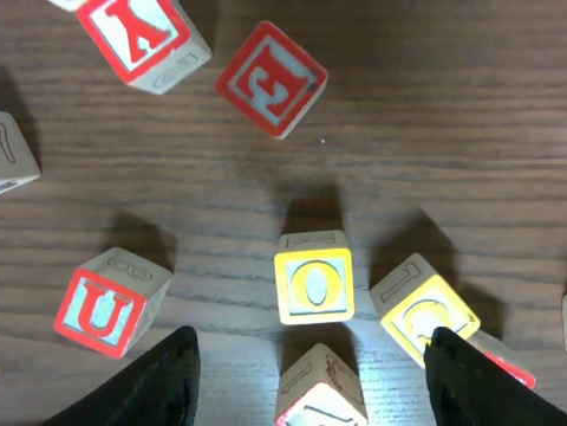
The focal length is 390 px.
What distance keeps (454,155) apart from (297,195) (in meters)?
0.071

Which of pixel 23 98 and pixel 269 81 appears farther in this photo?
pixel 23 98

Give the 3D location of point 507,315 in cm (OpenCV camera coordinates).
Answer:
(10.7, 4.9, 17.5)

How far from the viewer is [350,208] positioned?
0.171 metres

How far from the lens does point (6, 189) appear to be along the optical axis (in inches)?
6.96

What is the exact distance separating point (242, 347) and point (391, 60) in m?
0.147

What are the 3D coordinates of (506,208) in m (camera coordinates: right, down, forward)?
(0.100, -0.002, 0.166)

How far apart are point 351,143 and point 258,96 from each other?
49 mm

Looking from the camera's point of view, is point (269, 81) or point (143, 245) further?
point (143, 245)

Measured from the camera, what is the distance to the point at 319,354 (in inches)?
6.91

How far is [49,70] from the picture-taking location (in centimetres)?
16.9

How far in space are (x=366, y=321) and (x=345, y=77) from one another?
111mm

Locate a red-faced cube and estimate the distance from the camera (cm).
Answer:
(319,391), 15.6 cm

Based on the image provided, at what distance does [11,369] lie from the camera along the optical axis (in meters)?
0.197

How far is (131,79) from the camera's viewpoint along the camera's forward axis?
0.455 feet

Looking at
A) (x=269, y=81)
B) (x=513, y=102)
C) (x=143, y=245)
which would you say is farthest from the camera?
(x=143, y=245)

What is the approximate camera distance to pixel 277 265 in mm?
147

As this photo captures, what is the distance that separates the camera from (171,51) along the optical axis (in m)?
0.136
